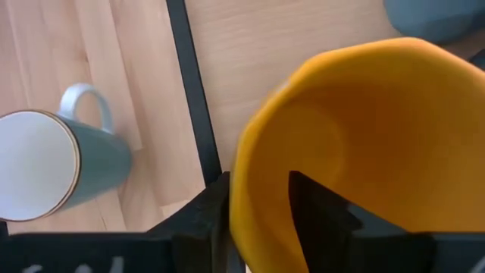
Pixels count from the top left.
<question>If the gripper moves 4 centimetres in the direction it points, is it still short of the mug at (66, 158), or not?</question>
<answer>yep</answer>
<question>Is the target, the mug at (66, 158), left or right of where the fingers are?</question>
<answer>Going by the photo, left.</answer>
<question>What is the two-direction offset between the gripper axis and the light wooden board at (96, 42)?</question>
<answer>Shift 0.206 metres left and 0.061 metres up.</answer>
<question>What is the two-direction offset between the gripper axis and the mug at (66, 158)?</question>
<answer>It's 0.155 metres left and 0.031 metres down in the gripper's frame.</answer>
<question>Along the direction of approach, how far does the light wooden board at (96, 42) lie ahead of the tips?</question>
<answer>0.259 metres or so.</answer>
